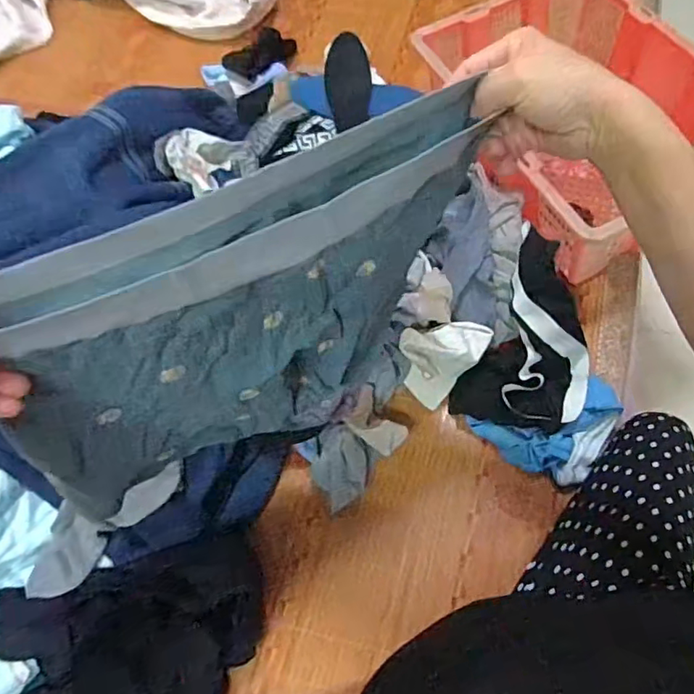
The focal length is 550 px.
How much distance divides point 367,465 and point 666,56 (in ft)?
2.428

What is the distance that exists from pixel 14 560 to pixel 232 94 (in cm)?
76.5

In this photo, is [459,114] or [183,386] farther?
[183,386]

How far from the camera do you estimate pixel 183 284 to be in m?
0.364

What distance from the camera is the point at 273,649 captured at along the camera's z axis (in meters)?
0.641

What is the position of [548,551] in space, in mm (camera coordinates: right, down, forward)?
(235, 236, 598)

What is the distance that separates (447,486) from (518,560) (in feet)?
0.408

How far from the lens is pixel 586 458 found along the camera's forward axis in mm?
664

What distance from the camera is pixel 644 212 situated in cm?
33.7

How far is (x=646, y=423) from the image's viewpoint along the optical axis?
0.642 meters

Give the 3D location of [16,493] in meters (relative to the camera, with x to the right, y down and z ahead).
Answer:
(-0.318, 0.147, 0.614)

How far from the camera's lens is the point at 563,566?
1.876 ft

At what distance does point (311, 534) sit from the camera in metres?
0.691

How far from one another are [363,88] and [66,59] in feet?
2.061

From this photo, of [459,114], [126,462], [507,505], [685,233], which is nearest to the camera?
[685,233]

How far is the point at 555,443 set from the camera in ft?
2.130

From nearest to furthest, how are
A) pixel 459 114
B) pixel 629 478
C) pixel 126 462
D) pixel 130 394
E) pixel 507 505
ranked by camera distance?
pixel 459 114 < pixel 130 394 < pixel 126 462 < pixel 629 478 < pixel 507 505

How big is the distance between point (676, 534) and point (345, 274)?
18.08 inches

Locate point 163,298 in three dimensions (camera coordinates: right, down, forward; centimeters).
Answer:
(-10.6, -2.9, 36.1)

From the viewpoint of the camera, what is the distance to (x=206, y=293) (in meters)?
0.374

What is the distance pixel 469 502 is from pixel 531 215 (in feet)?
1.408

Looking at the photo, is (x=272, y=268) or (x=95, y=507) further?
(x=95, y=507)
